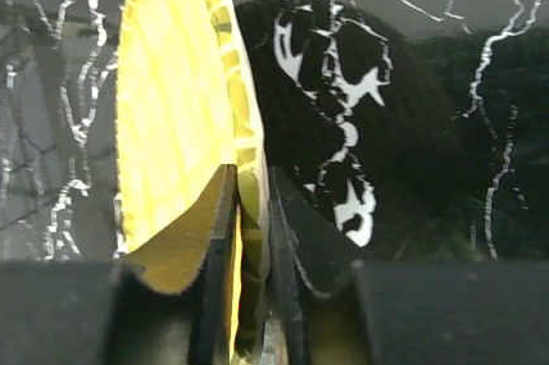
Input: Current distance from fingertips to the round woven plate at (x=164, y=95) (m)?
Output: 0.087 m.
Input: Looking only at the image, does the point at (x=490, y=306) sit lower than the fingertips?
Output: Yes.
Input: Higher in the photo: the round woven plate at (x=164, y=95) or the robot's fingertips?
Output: The round woven plate at (x=164, y=95).
